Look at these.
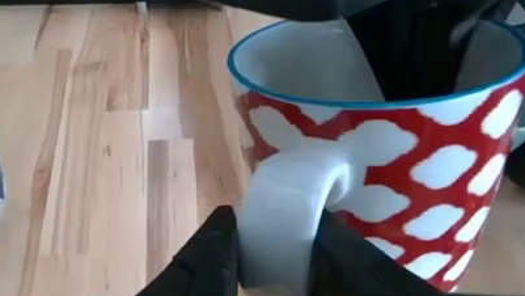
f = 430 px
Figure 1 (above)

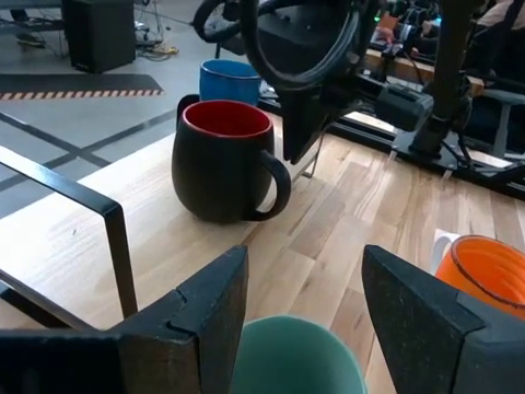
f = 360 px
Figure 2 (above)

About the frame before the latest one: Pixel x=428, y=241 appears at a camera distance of 12.9 centimeters.
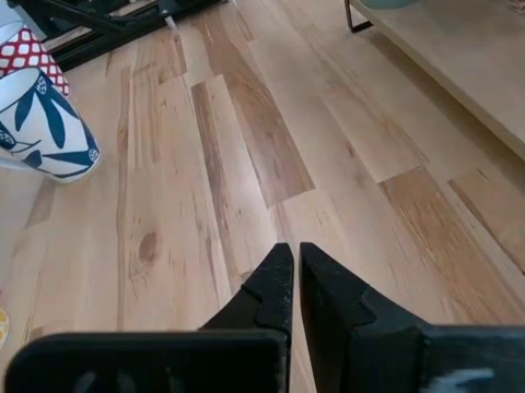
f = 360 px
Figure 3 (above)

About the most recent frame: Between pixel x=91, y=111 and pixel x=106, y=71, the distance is 10.5 centimeters.
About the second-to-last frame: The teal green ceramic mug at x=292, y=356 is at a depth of 23.6 centimeters.
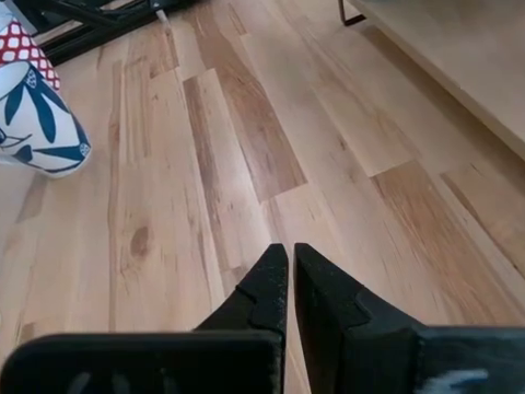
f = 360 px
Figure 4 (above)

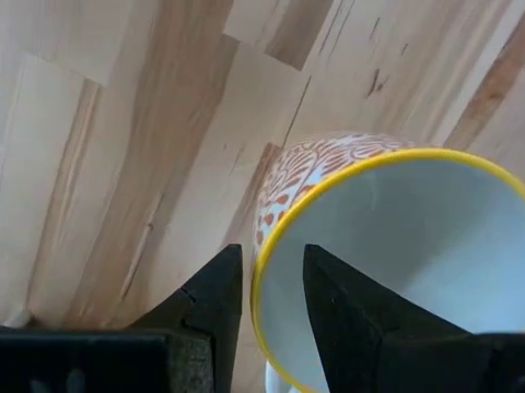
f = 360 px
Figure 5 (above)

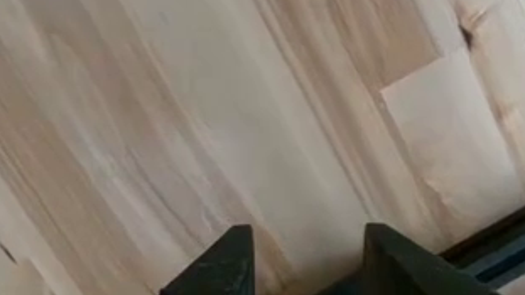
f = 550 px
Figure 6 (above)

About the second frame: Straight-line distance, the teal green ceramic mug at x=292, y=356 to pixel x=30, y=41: 449.5 centimeters.
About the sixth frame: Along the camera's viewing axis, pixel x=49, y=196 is 24.1 centimeters out.
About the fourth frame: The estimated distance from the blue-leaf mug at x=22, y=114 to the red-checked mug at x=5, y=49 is 20.5 centimeters.
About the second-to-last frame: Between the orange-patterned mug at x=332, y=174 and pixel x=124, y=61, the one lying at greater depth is pixel x=124, y=61.
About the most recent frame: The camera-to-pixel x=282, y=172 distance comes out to 25.2 centimeters.
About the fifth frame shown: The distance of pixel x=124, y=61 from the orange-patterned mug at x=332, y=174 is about 13.4 centimeters.
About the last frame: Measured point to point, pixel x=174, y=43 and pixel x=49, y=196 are 8.7 centimeters apart.
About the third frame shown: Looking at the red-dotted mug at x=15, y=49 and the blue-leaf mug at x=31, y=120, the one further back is the red-dotted mug.
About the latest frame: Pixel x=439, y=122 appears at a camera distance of 25.7 centimeters.
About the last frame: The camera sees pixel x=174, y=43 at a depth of 23.4 centimeters.
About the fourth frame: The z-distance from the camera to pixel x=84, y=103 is 48.7 centimeters.
